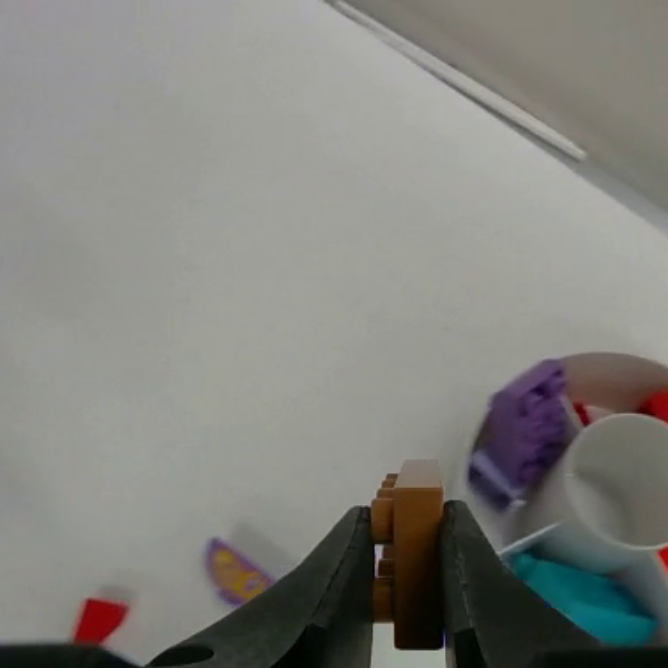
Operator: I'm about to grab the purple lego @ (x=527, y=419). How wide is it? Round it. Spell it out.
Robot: four centimetres
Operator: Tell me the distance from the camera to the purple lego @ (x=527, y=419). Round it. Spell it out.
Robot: thirty-three centimetres
